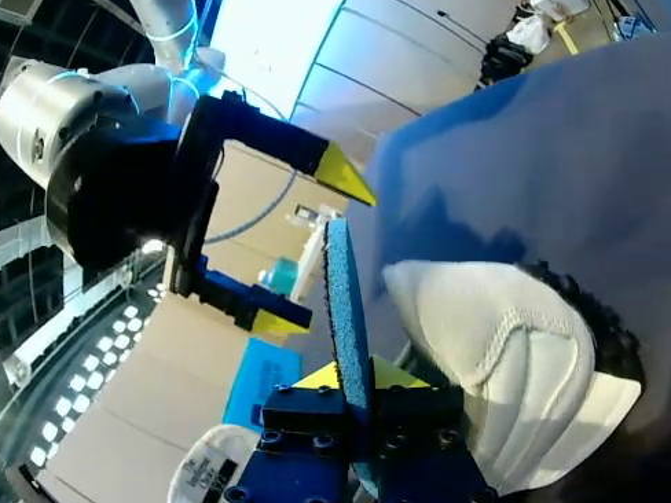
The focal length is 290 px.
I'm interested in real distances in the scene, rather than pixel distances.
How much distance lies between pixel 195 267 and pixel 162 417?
226.1 centimetres

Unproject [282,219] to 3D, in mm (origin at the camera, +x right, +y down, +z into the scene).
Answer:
(-433, -261, 2337)

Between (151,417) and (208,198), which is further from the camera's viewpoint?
(151,417)

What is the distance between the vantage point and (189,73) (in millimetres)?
442

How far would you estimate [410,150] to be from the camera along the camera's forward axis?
54.6cm

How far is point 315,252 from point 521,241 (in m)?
1.653

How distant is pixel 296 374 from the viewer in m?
0.631

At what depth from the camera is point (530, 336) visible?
0.241ft

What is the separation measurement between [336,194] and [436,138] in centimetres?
180.1

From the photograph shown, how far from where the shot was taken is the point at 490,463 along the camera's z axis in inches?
2.67

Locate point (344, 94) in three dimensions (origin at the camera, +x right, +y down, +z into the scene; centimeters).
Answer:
(4.4, -110.7, 183.8)

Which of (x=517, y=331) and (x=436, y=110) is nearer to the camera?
(x=517, y=331)

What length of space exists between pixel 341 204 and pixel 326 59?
111.4 cm

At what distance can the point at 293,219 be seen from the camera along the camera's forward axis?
198.8cm

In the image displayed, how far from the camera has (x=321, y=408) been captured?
7.3 centimetres

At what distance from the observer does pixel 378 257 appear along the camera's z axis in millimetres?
472

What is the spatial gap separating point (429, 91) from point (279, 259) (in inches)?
65.82

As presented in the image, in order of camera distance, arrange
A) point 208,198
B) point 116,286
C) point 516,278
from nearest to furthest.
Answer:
point 516,278
point 208,198
point 116,286

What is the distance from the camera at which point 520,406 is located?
69 millimetres

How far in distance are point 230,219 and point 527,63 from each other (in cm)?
262.1

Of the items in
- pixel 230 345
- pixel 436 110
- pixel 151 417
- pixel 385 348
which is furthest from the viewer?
pixel 230 345

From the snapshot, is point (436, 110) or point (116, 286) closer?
point (436, 110)

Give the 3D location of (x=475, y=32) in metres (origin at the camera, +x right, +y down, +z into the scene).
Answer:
(1.057, -1.744, 1.613)
